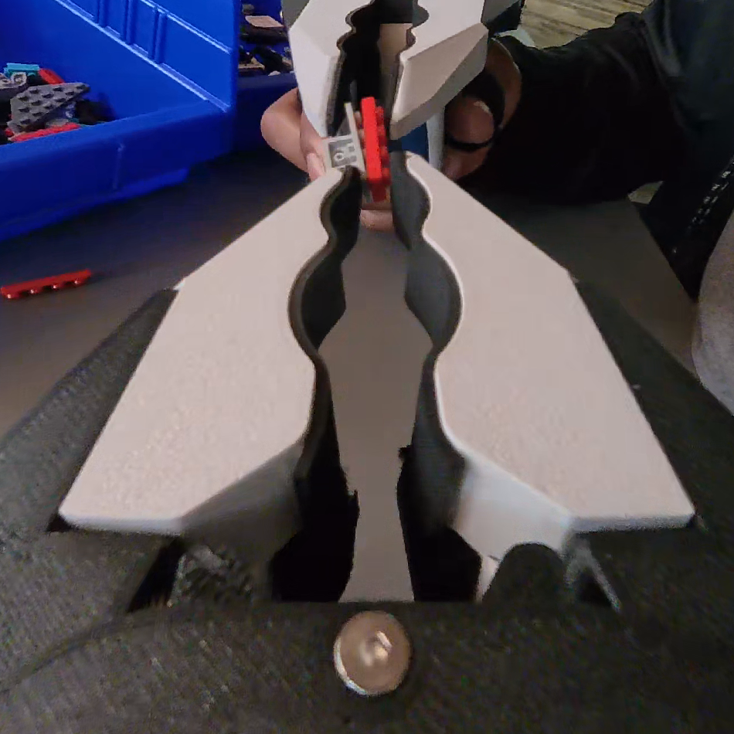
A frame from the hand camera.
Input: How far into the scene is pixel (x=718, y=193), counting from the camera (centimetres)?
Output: 32.2 centimetres.
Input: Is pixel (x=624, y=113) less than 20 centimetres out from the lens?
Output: no
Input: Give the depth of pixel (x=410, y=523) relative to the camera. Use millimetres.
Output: About 223 millimetres.
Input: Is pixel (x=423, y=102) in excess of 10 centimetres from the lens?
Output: yes
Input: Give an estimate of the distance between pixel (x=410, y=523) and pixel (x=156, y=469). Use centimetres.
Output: Close to 15.9 centimetres.
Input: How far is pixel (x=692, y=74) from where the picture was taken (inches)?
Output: Approximately 14.5 inches.
